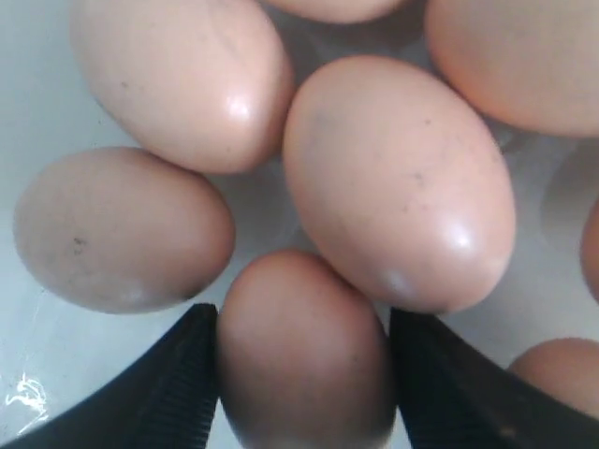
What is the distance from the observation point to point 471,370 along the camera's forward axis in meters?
0.08

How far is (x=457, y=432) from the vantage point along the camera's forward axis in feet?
0.25

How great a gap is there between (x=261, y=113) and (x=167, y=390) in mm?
56

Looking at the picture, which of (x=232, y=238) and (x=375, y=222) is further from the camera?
(x=232, y=238)

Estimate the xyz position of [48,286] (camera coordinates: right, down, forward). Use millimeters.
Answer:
(-59, 19, 110)

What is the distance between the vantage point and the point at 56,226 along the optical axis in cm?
10.3

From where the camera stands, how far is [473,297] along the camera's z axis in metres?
0.09

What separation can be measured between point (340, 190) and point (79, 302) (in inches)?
2.69

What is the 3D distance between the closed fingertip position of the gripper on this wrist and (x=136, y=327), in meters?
0.07

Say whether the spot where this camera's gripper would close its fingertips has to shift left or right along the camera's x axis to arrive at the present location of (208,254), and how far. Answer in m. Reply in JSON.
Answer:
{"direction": "left", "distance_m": 0.022}

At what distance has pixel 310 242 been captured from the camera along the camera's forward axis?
139mm

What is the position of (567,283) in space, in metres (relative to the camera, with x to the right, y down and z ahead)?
(0.071, 0.020, 0.123)

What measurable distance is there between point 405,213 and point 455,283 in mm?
16

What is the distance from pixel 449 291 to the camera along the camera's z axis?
86 millimetres

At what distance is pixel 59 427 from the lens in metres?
0.07

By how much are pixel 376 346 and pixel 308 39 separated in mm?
83

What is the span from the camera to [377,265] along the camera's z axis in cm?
8.7

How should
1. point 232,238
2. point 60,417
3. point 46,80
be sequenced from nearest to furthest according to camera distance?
point 60,417 → point 232,238 → point 46,80

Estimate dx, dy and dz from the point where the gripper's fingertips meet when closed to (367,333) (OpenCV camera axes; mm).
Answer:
(13, -7, -23)

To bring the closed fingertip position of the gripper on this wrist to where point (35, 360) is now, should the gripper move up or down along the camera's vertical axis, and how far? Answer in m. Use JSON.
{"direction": "down", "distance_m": 0.025}

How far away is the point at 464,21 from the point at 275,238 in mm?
82

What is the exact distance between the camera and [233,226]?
0.377ft

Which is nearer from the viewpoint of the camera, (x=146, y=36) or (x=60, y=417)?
(x=60, y=417)

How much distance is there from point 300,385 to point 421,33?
9.1 centimetres

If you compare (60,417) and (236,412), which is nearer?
(60,417)

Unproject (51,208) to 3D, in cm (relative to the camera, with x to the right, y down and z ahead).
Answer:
(-5.5, 0.0, 10.4)

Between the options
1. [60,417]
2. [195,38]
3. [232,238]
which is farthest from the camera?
[232,238]
